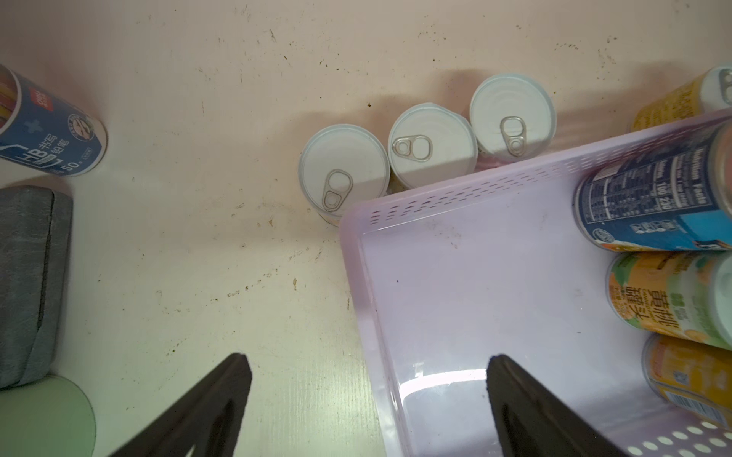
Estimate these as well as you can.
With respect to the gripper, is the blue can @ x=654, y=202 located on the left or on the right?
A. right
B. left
A
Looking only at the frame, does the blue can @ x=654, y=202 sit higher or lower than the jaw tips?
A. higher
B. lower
A
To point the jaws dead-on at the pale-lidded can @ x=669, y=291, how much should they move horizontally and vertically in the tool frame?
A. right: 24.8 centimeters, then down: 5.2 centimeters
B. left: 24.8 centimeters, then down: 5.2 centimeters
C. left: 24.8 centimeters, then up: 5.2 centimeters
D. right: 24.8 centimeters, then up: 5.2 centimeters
A
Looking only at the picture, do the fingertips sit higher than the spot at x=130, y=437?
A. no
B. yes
B
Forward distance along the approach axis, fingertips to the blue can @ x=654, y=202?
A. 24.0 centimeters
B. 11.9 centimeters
B
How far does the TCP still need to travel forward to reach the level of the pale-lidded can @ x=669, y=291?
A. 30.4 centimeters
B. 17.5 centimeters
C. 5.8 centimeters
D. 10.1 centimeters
D
